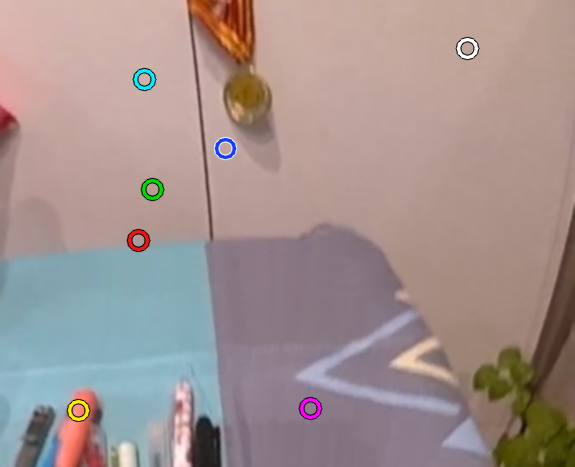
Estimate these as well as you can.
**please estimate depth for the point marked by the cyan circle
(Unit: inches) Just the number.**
24.5

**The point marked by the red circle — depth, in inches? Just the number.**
27.9

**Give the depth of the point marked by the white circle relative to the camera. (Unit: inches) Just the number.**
25.3

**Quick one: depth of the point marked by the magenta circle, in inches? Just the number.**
12.1

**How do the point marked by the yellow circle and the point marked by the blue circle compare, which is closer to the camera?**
point marked by the yellow circle

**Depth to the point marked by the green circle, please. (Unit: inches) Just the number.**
26.9

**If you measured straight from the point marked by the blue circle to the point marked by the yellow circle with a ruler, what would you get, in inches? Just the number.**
17.7

